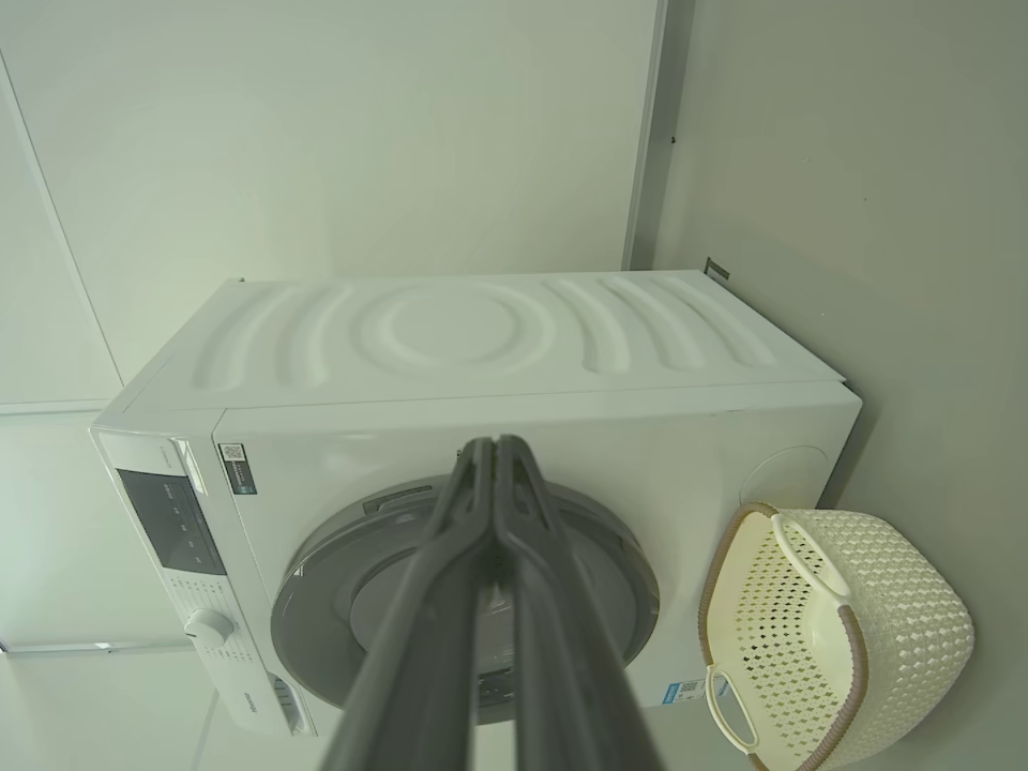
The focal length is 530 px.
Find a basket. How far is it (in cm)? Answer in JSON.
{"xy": [898, 600], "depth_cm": 46.7}
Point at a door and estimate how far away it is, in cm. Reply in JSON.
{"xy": [331, 569], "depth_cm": 57.8}
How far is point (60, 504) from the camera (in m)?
1.246
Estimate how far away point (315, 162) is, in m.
1.001
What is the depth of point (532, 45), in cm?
93.7
